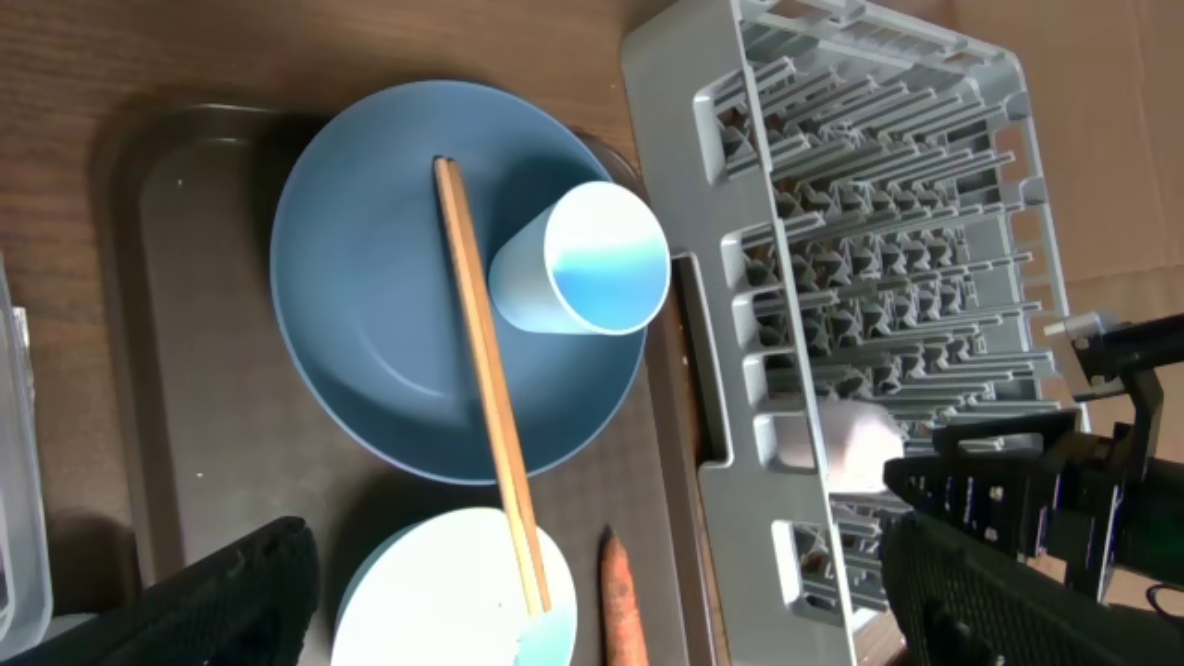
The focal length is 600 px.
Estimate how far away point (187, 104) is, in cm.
27.3
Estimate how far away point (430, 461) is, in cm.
28.5
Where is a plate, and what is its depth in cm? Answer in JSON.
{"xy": [433, 607], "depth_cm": 30.3}
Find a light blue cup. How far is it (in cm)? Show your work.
Pixel: (581, 267)
Edges: (494, 258), (668, 258)
Size in pixels = 668 - 494 = 174 px
Real size ~ 9.3 cm
Distance = focal length * real size / size in pixels = 600 * 9.3 / 174 = 32.1 cm
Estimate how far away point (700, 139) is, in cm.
39.3
